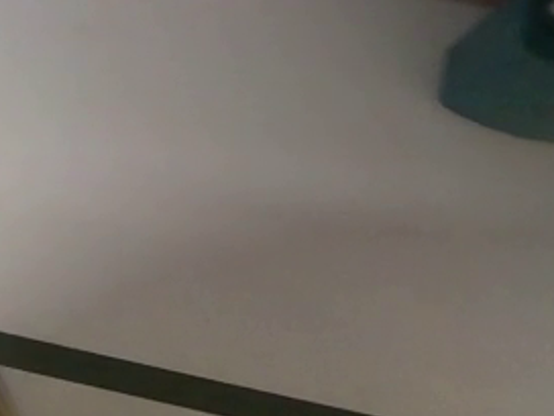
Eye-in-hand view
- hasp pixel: Not in frame
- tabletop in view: True
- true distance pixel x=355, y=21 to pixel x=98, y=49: 3.0 centimetres
